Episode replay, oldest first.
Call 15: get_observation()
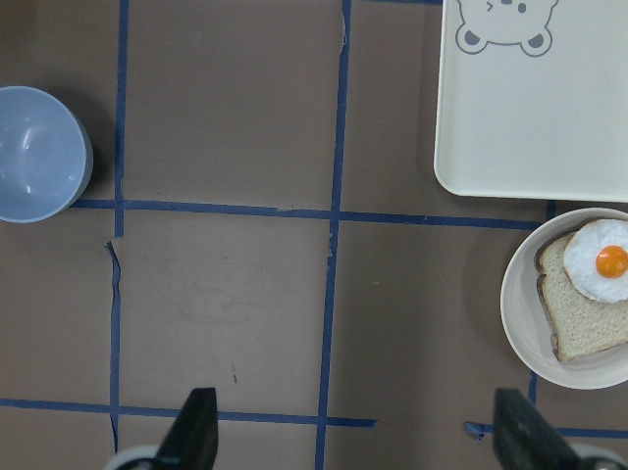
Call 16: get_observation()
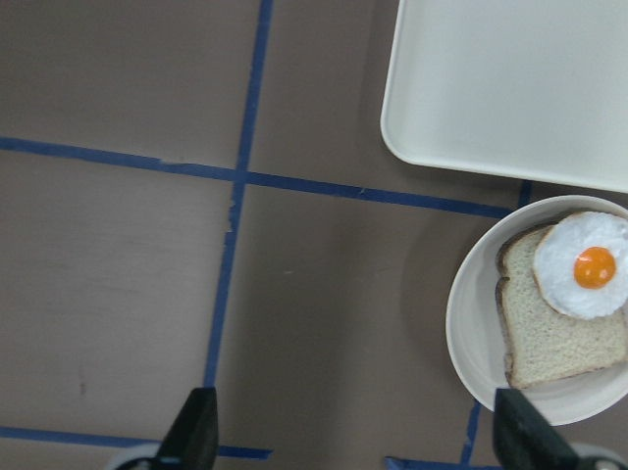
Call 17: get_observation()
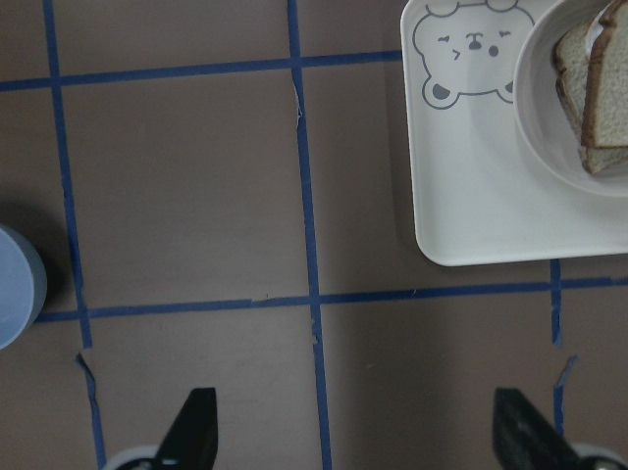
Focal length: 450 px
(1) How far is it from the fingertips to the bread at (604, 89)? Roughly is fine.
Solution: About 35 cm straight-line.
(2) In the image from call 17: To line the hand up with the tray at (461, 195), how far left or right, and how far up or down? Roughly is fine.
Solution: Correction is 13 cm to the right and 7 cm up.
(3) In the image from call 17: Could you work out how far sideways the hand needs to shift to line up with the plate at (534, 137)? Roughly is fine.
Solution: Looks like 20 cm to the right.
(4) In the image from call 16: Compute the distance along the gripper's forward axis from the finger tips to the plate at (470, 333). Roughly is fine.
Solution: 23 cm along the approach axis.
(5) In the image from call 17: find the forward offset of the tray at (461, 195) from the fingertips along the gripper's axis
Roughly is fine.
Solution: The tray at (461, 195) is 31 cm ahead.
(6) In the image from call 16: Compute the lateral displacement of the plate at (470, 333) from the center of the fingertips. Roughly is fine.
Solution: Looks like 12 cm to the right.
